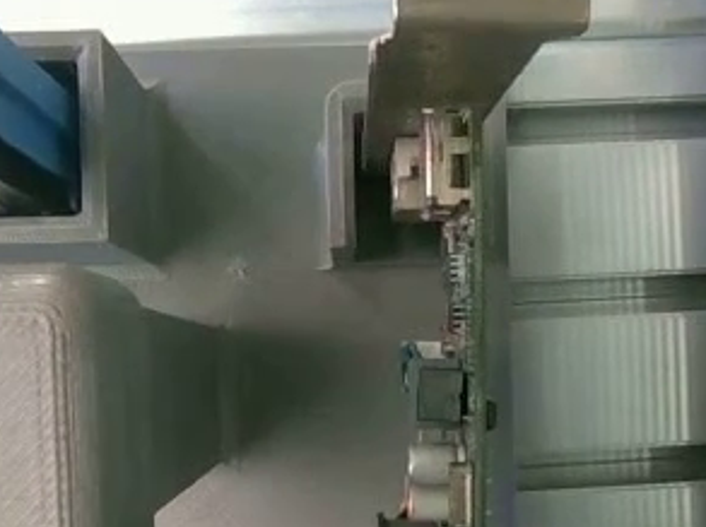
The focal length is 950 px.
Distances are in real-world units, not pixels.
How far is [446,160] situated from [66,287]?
0.237 ft

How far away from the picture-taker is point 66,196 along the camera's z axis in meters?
0.178

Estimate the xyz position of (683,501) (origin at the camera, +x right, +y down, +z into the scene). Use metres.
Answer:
(0.077, 0.055, 0.214)

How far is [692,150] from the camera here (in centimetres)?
22.1

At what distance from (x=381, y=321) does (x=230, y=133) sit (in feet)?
0.176

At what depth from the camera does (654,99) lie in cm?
22.2

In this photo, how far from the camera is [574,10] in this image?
9.5 centimetres

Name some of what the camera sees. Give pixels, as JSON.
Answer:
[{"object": "gpu", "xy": [437, 482]}]

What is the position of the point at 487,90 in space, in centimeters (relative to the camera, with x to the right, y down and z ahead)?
(1.7, -2.1, 12.2)

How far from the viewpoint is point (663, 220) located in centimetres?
22.0

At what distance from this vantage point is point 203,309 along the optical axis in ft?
0.700

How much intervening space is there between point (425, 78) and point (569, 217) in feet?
0.371

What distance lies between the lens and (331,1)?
0.741 ft

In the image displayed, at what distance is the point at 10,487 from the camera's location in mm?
70

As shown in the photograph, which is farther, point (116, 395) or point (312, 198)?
point (312, 198)

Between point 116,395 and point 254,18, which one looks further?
point 254,18

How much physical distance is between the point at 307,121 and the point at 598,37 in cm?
7.0

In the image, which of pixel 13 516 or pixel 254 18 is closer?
pixel 13 516
